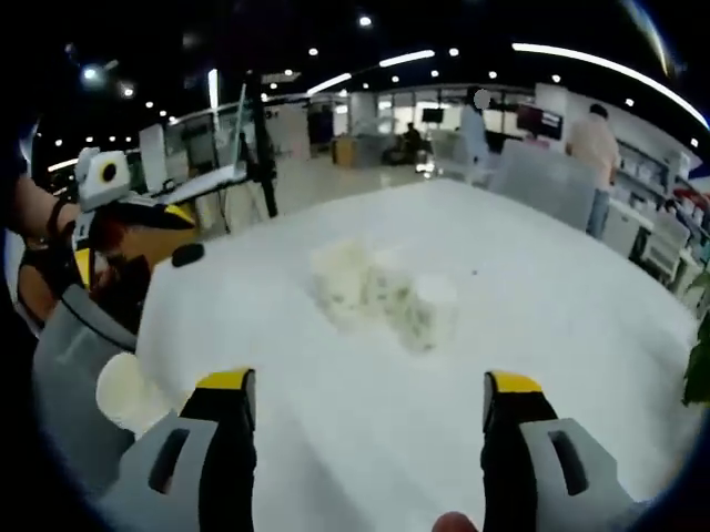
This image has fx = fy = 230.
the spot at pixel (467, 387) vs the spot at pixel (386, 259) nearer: The spot at pixel (467, 387).
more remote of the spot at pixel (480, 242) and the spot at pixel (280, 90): The spot at pixel (280, 90).
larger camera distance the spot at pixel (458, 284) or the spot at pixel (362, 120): The spot at pixel (362, 120).
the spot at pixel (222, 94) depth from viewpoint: 3945 mm.
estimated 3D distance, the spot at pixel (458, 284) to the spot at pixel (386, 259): 161 mm.
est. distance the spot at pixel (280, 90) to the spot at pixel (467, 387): 6871 mm.
